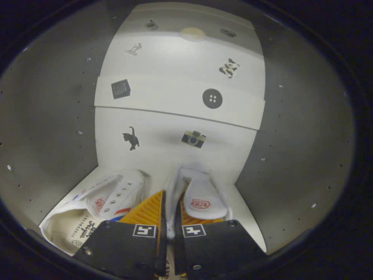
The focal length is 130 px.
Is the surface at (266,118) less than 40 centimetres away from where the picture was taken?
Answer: Yes.
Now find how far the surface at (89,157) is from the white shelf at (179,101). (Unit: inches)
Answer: 9 inches.
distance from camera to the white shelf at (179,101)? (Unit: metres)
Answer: 0.20 metres.
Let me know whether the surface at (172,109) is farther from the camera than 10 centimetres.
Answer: Yes.
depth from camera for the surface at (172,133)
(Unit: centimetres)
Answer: 22 centimetres.
